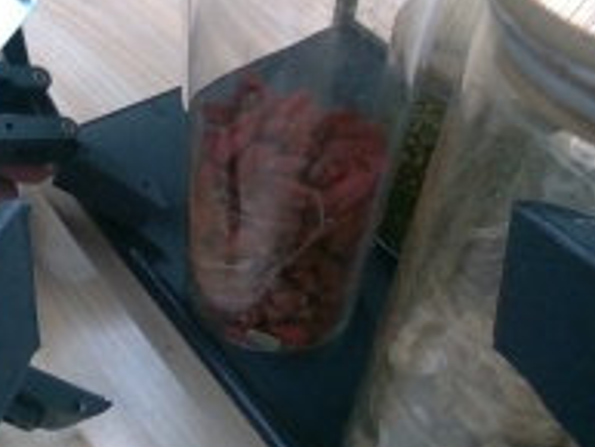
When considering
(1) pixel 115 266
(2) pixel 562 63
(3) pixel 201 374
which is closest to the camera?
(2) pixel 562 63

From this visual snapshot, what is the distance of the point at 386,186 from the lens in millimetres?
202

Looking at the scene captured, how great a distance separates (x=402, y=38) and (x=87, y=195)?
146 mm

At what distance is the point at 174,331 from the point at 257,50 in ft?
0.439

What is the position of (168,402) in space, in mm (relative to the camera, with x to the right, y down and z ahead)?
(-46, 63, 233)

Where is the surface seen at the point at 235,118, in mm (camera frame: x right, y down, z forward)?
(-16, -27, 171)

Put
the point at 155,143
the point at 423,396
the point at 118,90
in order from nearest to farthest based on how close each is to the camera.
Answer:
1. the point at 423,396
2. the point at 155,143
3. the point at 118,90

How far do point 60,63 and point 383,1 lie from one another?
0.277m

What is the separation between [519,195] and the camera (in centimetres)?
10.4

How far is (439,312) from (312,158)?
2.28 inches

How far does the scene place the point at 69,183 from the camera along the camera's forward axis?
25.0 cm

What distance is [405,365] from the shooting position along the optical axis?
15.4cm

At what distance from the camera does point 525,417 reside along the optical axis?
13.3 centimetres

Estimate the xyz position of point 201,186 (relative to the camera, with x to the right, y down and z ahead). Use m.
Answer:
(-0.029, -0.011, 0.196)

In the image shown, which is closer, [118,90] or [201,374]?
[201,374]

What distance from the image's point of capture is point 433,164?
0.437 feet

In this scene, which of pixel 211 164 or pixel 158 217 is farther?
pixel 158 217

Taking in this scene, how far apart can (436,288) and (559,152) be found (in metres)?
0.044

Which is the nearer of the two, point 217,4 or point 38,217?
point 217,4

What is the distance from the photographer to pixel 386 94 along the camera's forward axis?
0.560 feet

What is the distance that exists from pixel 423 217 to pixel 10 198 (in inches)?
6.85

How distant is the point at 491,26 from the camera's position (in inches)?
4.10

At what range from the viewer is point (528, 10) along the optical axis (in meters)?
0.093
